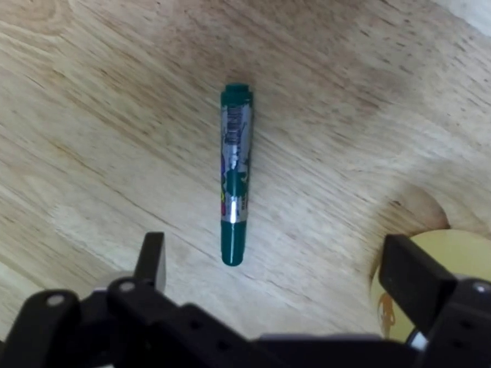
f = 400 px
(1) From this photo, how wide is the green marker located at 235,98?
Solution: Approximately 1.7 cm
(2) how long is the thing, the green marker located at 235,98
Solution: Approximately 11.8 cm
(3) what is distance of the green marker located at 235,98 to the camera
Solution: Approximately 23.7 cm
